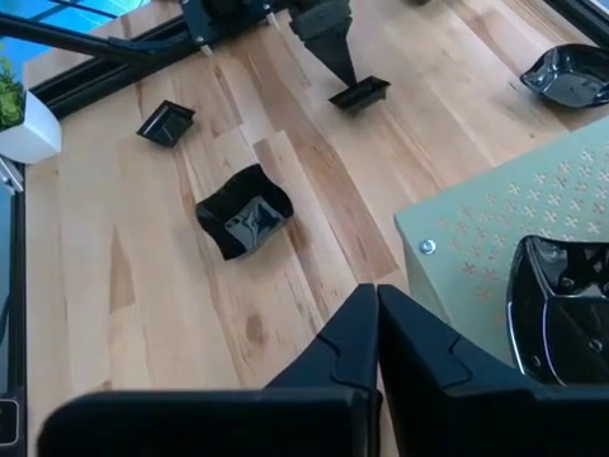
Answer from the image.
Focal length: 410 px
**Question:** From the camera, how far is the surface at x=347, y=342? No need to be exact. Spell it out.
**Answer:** Seven centimetres

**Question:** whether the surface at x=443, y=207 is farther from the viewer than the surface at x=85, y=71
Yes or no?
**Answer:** No

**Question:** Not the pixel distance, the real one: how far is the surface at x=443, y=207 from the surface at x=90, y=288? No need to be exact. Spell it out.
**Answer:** Forty-two centimetres

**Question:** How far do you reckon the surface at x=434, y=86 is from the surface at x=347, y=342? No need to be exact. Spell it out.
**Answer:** Forty-seven centimetres

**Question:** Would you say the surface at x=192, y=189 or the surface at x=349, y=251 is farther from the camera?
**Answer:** The surface at x=192, y=189

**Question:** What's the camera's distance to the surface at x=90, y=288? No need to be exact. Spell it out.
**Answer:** Forty-nine centimetres

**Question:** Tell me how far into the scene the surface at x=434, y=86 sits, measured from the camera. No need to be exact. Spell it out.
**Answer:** Forty-seven centimetres

